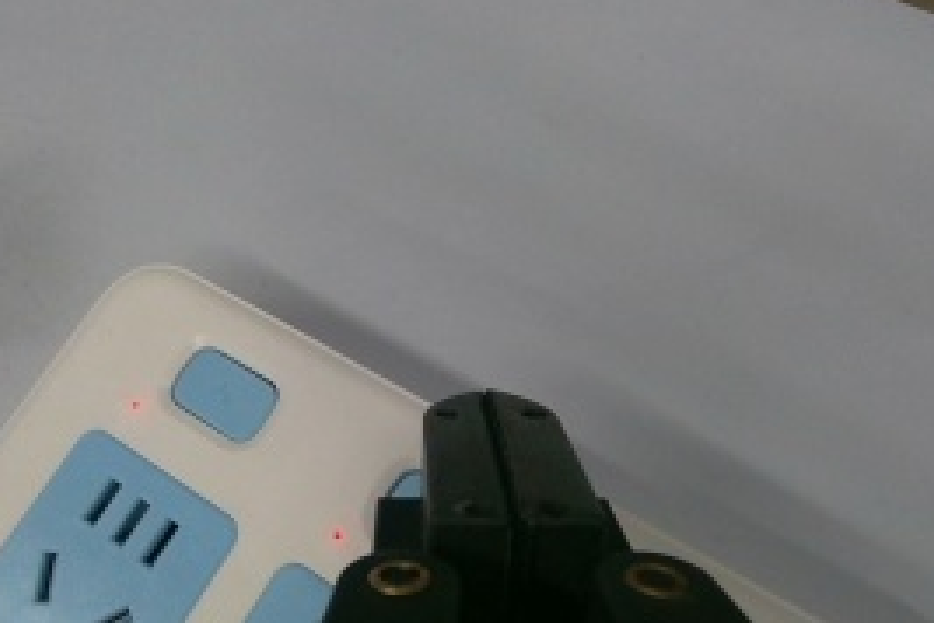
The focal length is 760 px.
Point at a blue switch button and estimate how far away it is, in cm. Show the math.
Location: (222, 390)
Edge pixels: (207, 422), (242, 366)
Size in the image = √((242 − 207)² + (422 − 366)²) = 66 px
Actual size ≈ 1.1 cm
Depth = focal length × actual size / size in the image = 760 × 1.1 / 66 = 12.7 cm
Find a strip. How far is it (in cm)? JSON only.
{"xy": [99, 523], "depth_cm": 12.0}
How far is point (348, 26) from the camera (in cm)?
18.0
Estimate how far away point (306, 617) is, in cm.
11.0
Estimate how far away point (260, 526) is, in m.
0.115
